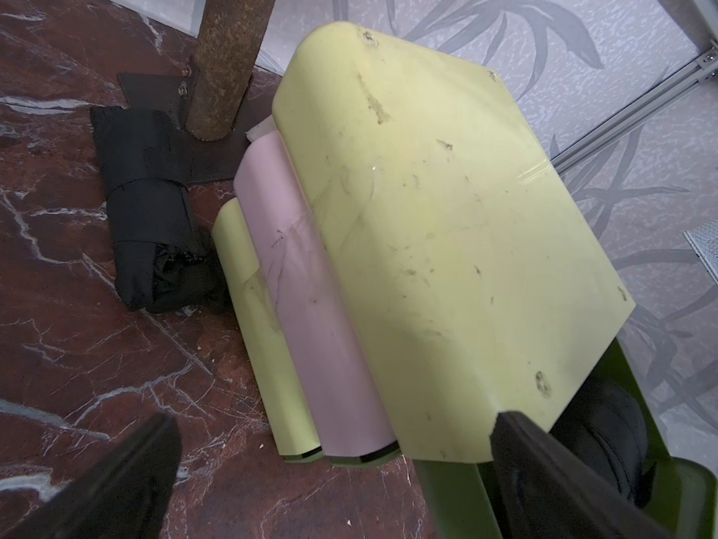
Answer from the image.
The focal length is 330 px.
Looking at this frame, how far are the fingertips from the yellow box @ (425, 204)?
about 8.6 cm
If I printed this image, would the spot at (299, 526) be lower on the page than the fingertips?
yes
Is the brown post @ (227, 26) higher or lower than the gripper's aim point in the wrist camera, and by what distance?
11.5 cm up
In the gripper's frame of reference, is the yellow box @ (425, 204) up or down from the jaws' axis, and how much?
3.9 cm up
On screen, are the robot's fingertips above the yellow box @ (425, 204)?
no
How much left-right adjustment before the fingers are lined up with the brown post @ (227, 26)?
9.0 cm left
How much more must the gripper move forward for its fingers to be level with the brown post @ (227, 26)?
about 26.0 cm
